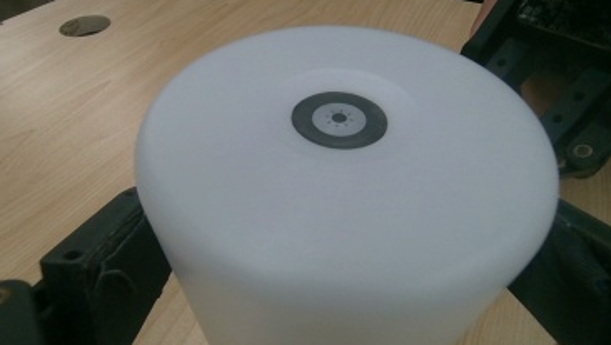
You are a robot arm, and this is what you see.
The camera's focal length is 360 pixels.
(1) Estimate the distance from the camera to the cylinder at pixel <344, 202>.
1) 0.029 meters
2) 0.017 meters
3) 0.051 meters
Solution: 3
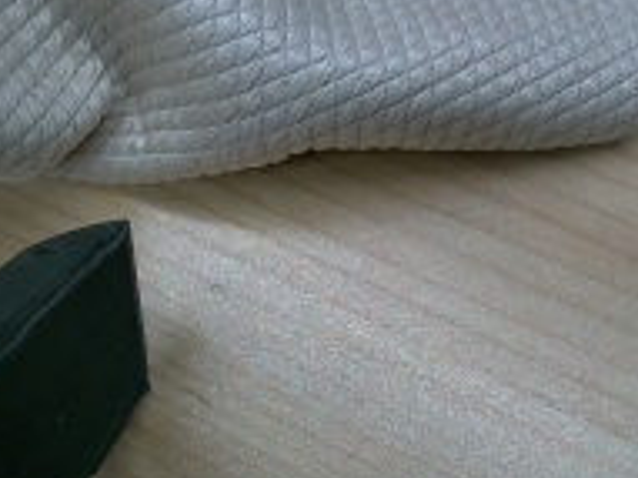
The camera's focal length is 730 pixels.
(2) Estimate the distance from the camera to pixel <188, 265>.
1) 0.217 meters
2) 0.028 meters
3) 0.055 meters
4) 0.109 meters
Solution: 4
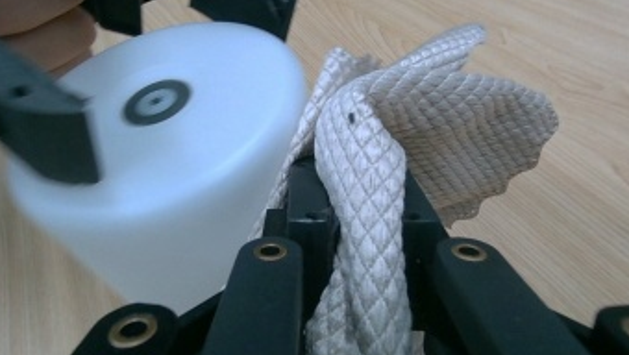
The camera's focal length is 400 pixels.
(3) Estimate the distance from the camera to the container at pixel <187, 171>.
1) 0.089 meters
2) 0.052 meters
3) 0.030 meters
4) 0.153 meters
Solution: 1
